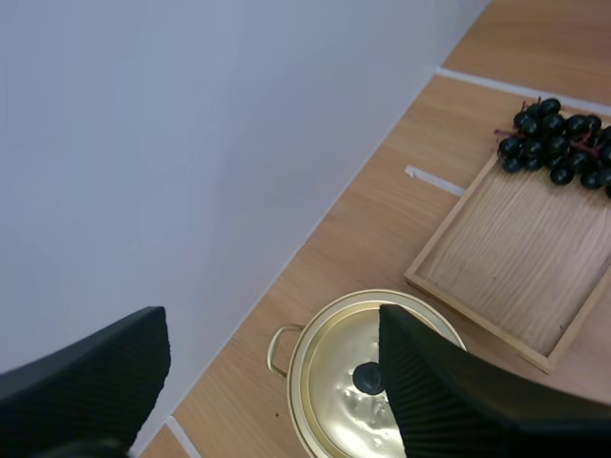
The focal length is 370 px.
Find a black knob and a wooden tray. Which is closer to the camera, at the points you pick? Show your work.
Black knob: at (366, 377), depth ≈ 30.8 cm
Wooden tray: at (516, 258), depth ≈ 38.7 cm
Compare the depths: 30.8 < 38.7
Closer to the camera: black knob
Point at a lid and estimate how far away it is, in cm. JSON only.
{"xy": [338, 401], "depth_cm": 33.5}
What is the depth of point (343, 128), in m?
0.458
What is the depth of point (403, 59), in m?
0.482
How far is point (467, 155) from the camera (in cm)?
47.1
